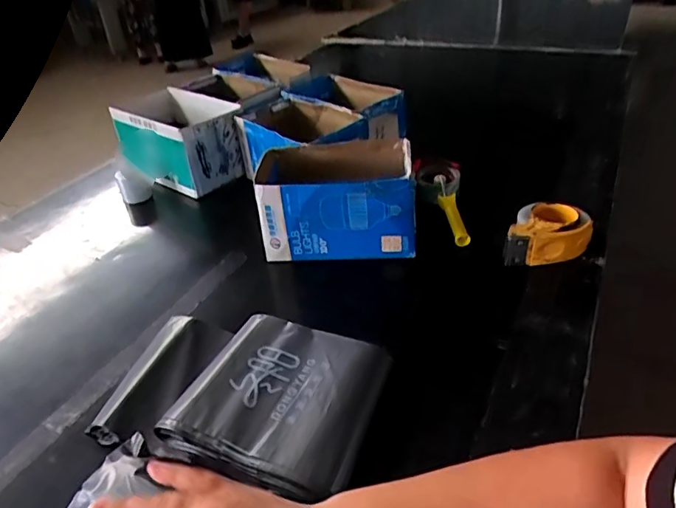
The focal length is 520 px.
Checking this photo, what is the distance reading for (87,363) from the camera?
76.4cm

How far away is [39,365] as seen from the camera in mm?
748

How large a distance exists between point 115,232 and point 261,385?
576 mm

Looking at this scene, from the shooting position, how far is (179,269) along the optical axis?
0.90m

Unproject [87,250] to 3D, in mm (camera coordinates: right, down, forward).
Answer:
(-479, -6, 992)

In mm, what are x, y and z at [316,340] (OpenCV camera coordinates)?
(-30, 117, 703)

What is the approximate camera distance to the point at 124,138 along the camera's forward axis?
3.918 ft

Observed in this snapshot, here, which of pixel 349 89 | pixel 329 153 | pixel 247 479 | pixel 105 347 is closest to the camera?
pixel 247 479

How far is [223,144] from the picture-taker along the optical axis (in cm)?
113.3

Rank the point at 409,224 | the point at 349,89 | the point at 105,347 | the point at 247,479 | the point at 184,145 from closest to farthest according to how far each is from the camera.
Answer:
the point at 247,479, the point at 105,347, the point at 409,224, the point at 184,145, the point at 349,89

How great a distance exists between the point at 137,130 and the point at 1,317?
0.48m

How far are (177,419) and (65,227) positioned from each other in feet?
2.10

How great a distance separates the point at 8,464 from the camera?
62.6cm

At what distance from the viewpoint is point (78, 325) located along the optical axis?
2.638ft

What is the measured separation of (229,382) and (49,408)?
0.870 feet

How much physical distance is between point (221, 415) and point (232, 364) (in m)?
0.08

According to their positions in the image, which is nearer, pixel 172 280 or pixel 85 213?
pixel 172 280

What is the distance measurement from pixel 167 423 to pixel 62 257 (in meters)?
0.52

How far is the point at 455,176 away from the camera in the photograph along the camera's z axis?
1038 millimetres

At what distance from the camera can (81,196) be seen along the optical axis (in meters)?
1.18

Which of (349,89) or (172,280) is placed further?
(349,89)

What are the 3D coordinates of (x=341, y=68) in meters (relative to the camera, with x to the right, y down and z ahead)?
(0.017, -0.952, 2.659)

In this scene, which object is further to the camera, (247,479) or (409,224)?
(409,224)
